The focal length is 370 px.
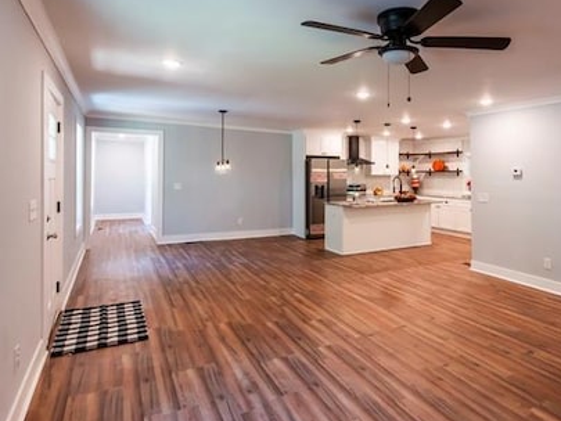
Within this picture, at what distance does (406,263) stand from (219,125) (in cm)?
467

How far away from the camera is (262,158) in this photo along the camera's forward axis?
840cm

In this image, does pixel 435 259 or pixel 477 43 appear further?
pixel 435 259

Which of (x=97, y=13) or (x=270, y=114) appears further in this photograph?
(x=270, y=114)

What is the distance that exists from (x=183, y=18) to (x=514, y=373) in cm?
342

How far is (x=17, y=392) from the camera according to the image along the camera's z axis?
7.67 ft

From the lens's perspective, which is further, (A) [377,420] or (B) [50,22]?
(B) [50,22]

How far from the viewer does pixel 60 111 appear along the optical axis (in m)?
3.98

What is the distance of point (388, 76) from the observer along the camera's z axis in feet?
12.3

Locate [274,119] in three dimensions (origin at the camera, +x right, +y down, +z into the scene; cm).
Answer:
(-5, -173, 709)

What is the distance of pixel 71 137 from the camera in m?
5.15

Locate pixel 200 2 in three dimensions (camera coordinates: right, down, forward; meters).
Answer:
(-0.48, -1.30, 2.37)

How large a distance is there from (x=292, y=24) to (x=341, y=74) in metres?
1.25

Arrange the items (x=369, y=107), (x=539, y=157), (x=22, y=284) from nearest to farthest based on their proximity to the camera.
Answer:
(x=22, y=284) < (x=539, y=157) < (x=369, y=107)

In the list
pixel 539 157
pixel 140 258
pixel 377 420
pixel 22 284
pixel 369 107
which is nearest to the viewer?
pixel 377 420

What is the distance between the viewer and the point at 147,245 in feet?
25.3

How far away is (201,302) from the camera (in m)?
4.28

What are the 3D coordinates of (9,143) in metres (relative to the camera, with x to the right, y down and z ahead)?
(-1.35, -0.35, 2.10)

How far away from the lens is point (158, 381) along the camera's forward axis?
8.86ft

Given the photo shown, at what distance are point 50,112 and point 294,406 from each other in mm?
3062

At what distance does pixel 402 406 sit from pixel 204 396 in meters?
1.24

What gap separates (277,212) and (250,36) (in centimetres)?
596

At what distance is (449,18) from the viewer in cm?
234
